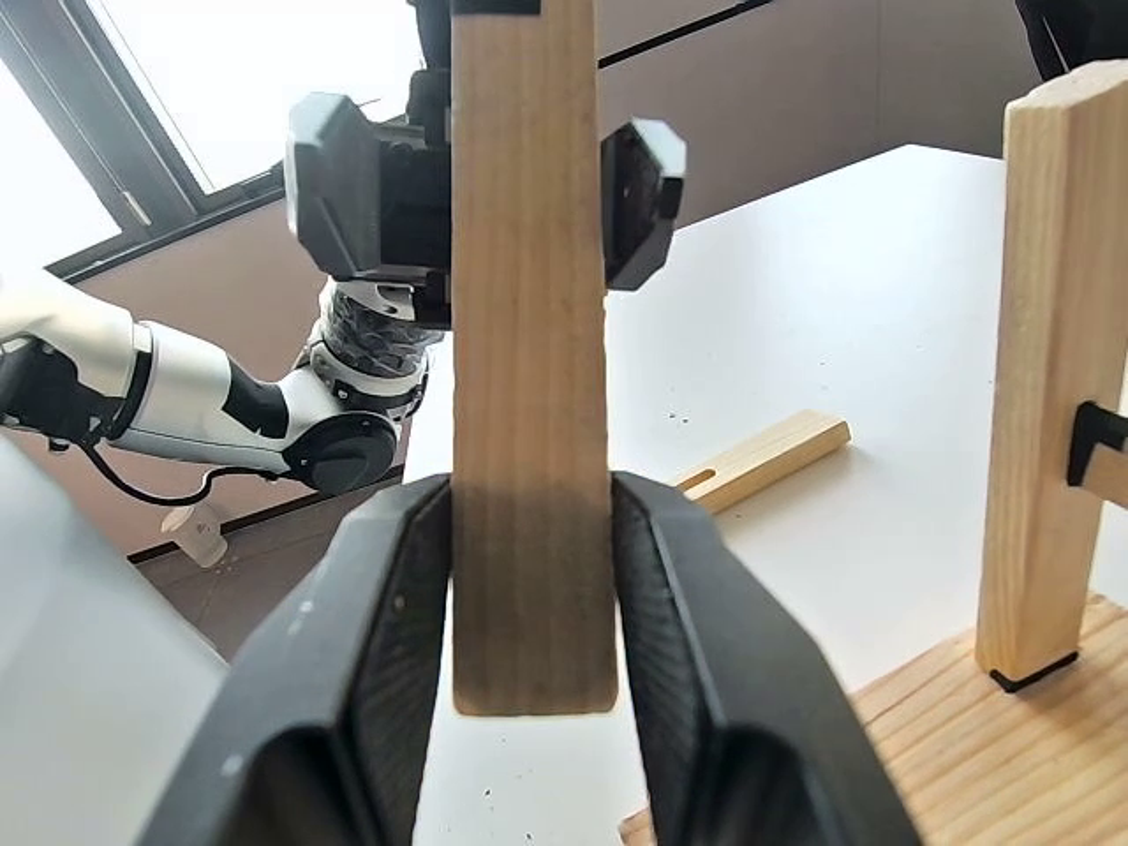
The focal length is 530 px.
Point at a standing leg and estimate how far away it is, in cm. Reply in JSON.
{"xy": [1058, 355], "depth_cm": 15.5}
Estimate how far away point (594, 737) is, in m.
0.273
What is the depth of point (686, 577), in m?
0.066
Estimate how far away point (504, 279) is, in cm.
9.8
